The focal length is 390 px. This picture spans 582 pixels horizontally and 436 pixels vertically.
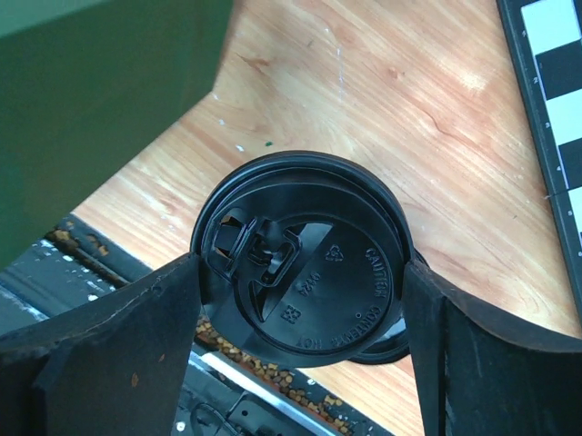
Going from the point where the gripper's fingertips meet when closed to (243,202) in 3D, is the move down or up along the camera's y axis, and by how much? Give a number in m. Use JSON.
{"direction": "up", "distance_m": 0.023}

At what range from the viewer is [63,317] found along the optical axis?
0.092m

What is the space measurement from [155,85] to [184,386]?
0.916 ft

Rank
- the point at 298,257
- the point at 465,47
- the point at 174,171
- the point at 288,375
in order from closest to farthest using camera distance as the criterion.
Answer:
the point at 298,257 → the point at 465,47 → the point at 174,171 → the point at 288,375

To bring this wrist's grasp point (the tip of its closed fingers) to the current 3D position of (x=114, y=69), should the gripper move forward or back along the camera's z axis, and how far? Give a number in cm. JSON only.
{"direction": "forward", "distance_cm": 5.7}

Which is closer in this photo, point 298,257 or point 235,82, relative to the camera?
point 298,257

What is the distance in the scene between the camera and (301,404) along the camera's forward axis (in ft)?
1.266

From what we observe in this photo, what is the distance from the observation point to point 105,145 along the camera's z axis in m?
0.241

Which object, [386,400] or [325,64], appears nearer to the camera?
[325,64]

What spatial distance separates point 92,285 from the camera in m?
0.374

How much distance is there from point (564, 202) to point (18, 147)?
0.356 m

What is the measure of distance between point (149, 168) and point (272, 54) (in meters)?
0.144

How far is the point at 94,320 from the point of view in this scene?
8.7cm

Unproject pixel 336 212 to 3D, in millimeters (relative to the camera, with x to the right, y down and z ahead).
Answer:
(16, -2, 134)

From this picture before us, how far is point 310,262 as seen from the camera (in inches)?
5.52

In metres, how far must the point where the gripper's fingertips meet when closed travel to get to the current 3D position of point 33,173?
0.142

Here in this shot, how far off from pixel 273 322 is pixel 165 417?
4.7 cm

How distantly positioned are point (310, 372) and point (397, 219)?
266 mm

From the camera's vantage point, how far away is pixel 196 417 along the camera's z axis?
0.380 metres

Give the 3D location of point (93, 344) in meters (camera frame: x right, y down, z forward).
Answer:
(-0.039, 0.025, 0.079)

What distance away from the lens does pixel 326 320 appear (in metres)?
0.145

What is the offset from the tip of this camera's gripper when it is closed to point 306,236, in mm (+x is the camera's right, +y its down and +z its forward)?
(1, -11, -11)

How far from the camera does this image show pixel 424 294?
11.0cm

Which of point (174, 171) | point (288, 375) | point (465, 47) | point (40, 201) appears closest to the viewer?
point (40, 201)

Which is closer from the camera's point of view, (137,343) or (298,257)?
(137,343)

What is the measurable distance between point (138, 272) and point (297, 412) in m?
0.204

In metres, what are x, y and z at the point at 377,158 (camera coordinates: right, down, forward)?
(0.074, -0.050, 0.325)
